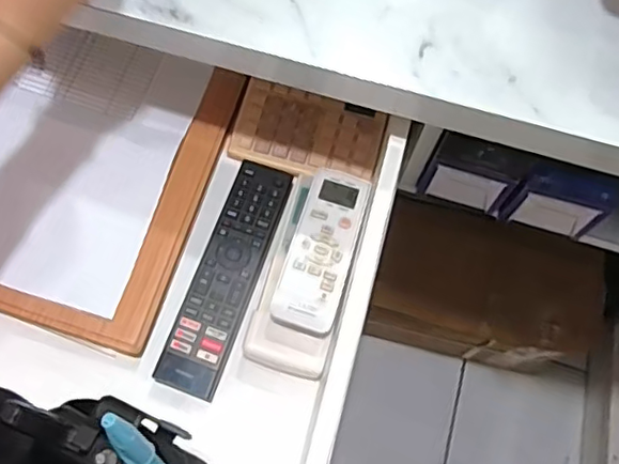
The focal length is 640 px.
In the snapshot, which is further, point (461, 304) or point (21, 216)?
point (461, 304)

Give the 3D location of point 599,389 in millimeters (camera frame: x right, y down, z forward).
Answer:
(468, 253, 1122)

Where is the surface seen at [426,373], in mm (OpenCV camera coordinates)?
(196, 240, 1149)

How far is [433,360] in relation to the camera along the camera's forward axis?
1155 millimetres

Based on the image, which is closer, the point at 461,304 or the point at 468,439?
the point at 461,304

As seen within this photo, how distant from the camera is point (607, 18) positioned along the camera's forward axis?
0.46 metres

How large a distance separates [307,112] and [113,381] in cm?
27.9

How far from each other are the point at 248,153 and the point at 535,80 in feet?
0.79

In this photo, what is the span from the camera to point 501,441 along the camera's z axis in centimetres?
114.9

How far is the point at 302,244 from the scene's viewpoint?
1.608ft

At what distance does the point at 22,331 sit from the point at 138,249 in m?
0.11

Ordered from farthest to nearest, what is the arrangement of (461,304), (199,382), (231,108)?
1. (461,304)
2. (231,108)
3. (199,382)

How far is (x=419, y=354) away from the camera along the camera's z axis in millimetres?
1160

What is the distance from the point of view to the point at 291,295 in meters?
0.48

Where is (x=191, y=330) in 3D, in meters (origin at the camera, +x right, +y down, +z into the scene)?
(-0.091, 0.075, 0.489)

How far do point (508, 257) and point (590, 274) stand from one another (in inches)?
4.79

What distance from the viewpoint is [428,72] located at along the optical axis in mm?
431

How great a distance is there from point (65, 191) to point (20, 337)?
0.12 meters

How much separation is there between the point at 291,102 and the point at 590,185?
0.25m

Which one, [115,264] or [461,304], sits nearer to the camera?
[115,264]

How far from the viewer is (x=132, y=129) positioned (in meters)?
0.54

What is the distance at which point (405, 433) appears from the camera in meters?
1.12

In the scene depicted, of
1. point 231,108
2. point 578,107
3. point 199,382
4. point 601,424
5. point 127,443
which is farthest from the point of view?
point 601,424
